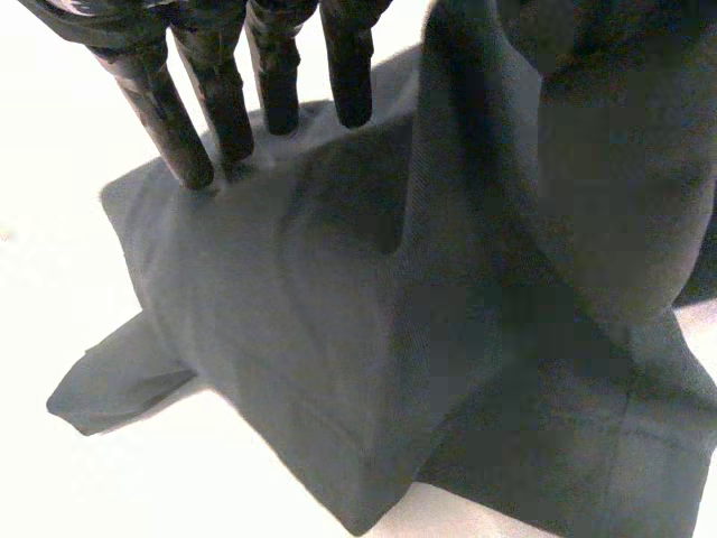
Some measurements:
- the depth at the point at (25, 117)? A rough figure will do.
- ~0.59 metres
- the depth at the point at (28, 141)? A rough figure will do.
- ~0.60 metres
